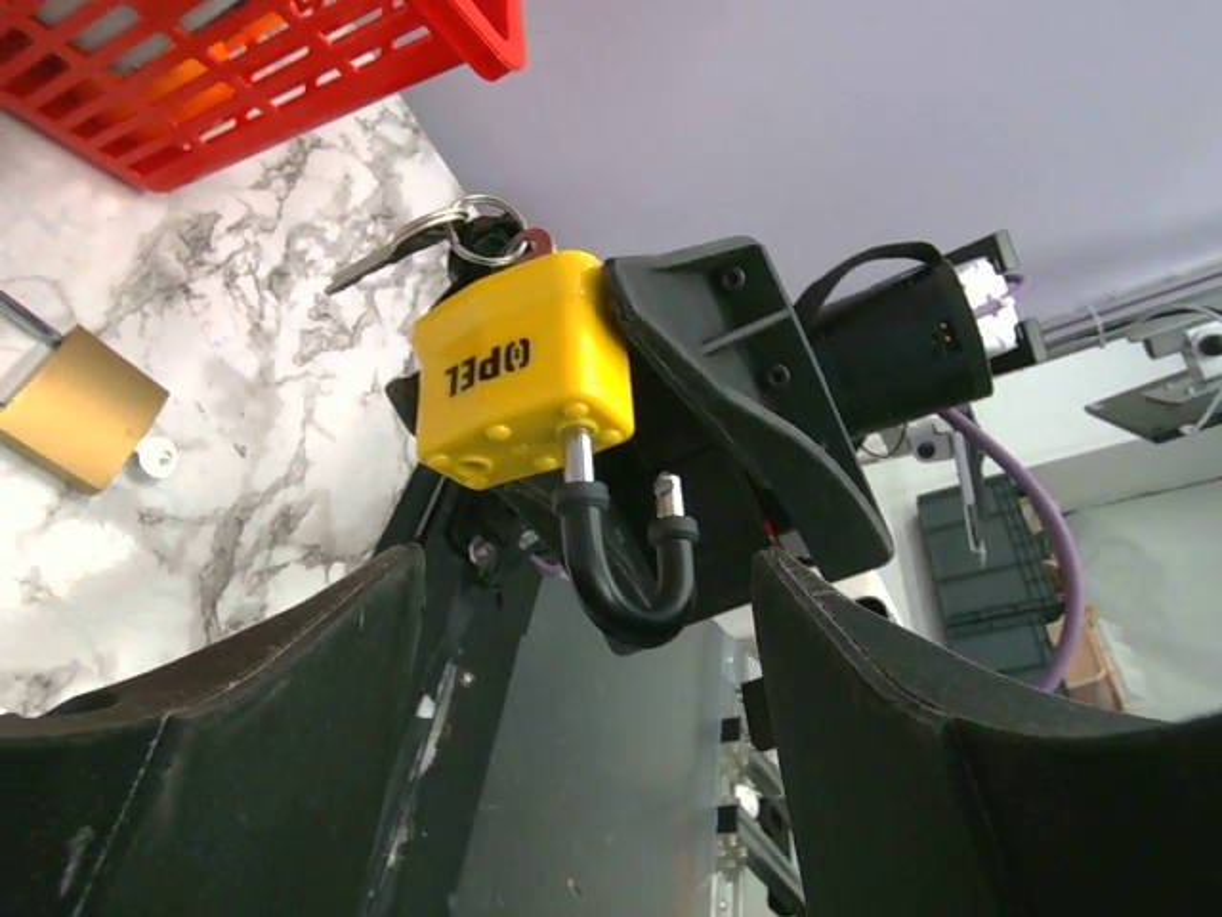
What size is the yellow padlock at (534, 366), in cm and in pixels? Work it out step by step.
True size ~ 4.4 cm
Endpoints: (420, 400), (624, 340)
Size in pixels = sqrt((624 - 420)**2 + (400 - 340)**2) = 213 px
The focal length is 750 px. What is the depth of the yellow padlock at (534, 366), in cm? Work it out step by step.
Depth = focal length * true size / size in pixels = 750 * 4.4 / 213 = 15.5 cm
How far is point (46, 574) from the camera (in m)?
0.320
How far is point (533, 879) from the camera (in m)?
0.538
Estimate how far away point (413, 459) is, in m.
0.556
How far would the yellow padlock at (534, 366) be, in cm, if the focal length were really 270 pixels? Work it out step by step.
Depth = focal length * true size / size in pixels = 270 * 4.4 / 213 = 5.6 cm
